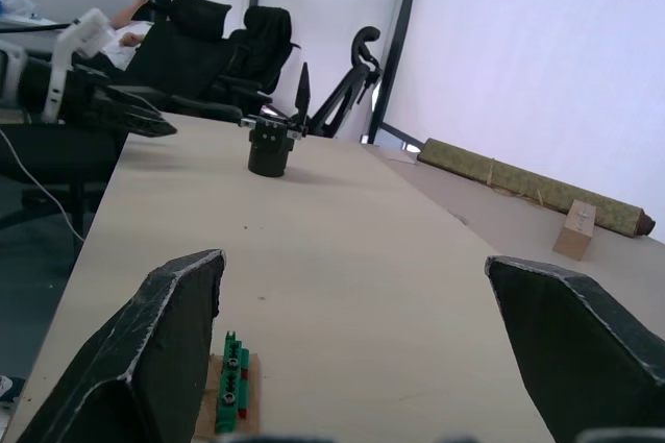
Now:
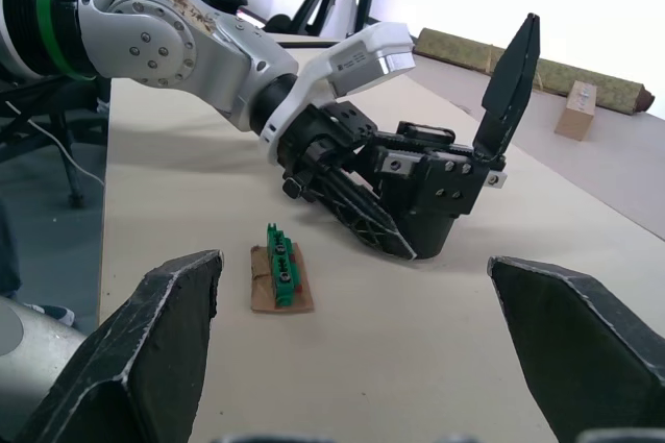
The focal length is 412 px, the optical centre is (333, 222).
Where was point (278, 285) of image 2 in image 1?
[220, 408]
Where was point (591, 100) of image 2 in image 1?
[590, 221]
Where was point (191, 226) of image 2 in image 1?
hidden
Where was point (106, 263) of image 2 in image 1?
[41, 360]
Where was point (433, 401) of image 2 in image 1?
out of view
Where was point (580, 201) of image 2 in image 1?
hidden
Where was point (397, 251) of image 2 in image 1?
hidden
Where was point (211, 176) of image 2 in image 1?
hidden
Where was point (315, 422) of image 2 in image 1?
out of view
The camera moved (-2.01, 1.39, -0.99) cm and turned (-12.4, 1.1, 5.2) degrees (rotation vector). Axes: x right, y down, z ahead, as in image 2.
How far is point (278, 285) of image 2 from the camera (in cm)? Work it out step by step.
Same point in image 1: (220, 408)
Lens distortion: small
With the camera's turn undone = (220, 408) rotated by (12.4, -1.1, -5.2) degrees = (232, 318)
Disparity in x = 232 − 278 = -46 px
Pixels from centre = 232 − 333 = -101 px
Depth = (focal length × move right − pixels from centre × move ahead) ÷ disparity = (412 × (-2.01) − (-101) × (-0.99)) ÷ (-46) = (-828.12 − 99.99) ÷ (-46) = -928.11 ÷ (-46) = 20.2 cm
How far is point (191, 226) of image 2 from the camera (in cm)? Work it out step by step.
Same point in image 1: hidden, so can't triangulate
Depth ≈ 24.1 cm
